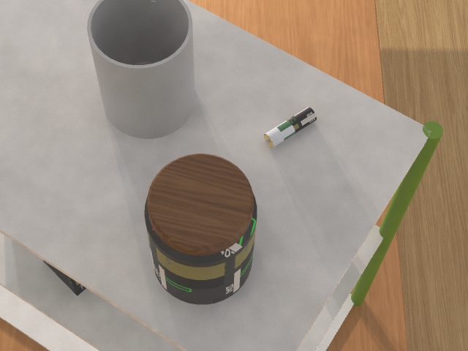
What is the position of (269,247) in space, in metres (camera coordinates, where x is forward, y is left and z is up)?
(0.728, -0.030, -0.061)

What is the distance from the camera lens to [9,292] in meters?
1.19

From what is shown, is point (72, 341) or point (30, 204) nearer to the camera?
point (30, 204)

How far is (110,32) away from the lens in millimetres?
744

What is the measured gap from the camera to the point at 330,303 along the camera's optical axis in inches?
37.39

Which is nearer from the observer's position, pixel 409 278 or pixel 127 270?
pixel 127 270

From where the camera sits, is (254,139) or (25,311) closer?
(254,139)

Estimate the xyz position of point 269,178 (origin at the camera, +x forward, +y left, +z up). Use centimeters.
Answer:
(75.8, -3.2, -0.2)

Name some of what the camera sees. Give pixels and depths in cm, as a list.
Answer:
- jar (201, 228): 60.6 cm

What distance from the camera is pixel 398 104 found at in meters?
2.08

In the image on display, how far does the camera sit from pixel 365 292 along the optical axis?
3.788ft

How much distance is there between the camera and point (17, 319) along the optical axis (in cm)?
117.4

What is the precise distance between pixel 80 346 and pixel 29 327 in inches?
3.04

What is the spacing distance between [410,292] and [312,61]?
27.30 inches

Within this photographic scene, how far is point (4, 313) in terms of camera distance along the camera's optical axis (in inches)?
46.37

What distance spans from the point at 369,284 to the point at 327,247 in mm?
415

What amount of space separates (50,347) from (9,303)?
8.9cm

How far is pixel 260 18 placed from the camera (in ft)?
4.69
